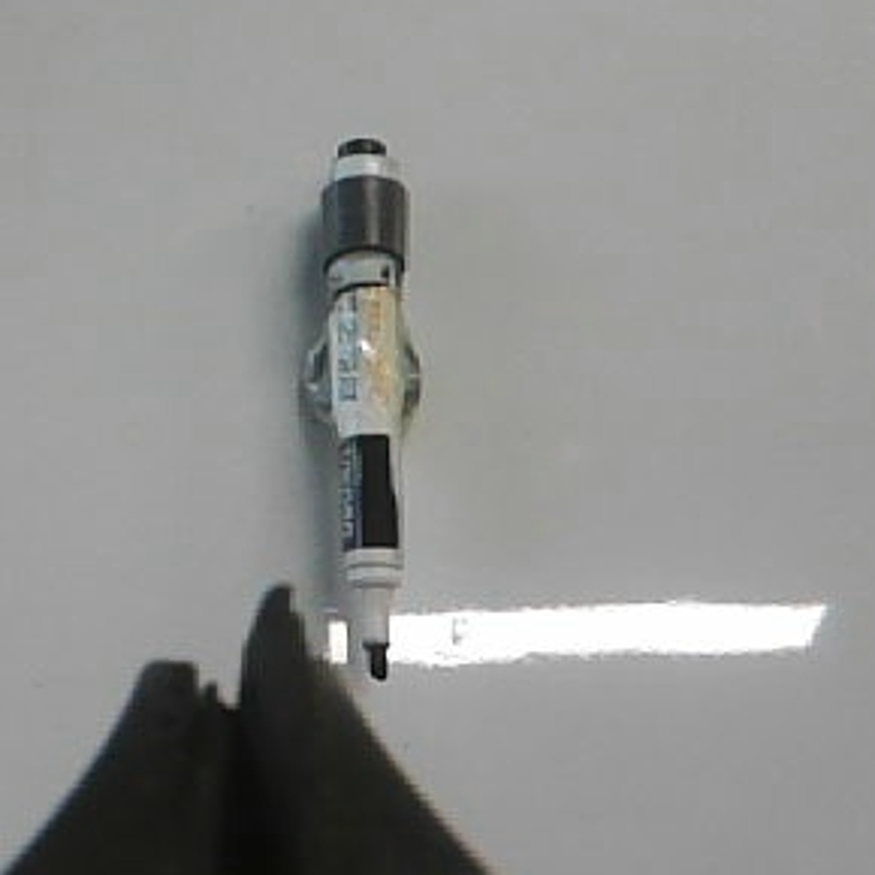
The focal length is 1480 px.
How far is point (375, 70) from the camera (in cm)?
39.5
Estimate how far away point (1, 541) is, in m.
0.374
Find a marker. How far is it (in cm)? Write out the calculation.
Position in the image: (366, 375)
Edge pixels: (362, 140), (362, 647)
Size in the image = 647 − 140 = 507 px
Real size ≈ 12.3 cm
Distance from the camera = focal length × real size ÷ size in the image = 1480 × 12.3 ÷ 507 = 35.9 cm
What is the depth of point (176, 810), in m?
0.098
